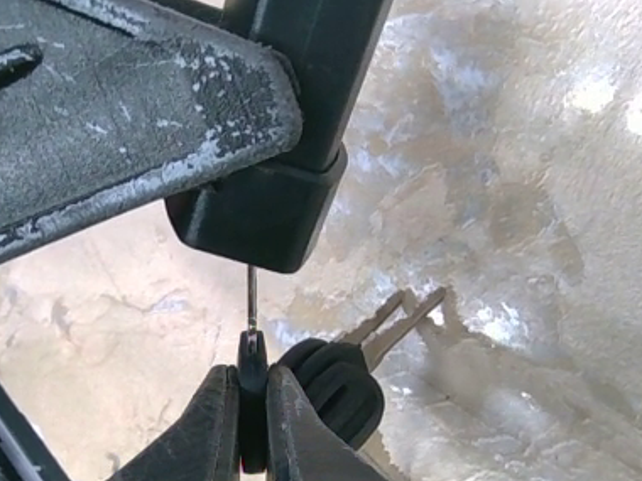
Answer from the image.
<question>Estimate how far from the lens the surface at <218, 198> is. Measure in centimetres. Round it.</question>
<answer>10 cm</answer>
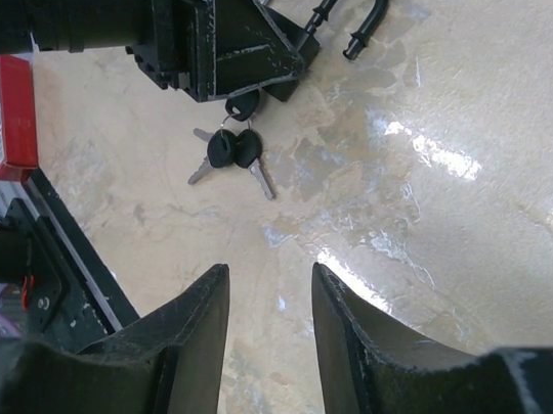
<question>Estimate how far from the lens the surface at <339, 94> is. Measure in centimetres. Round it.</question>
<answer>27 cm</answer>
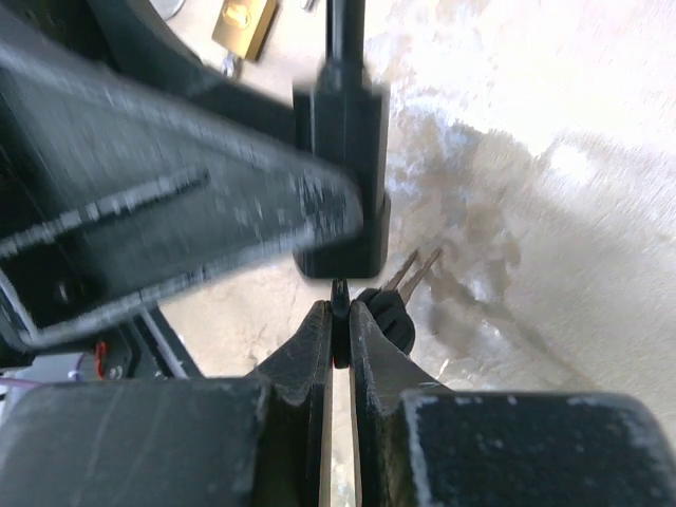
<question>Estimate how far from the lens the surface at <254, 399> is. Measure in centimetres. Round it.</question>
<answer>4 cm</answer>
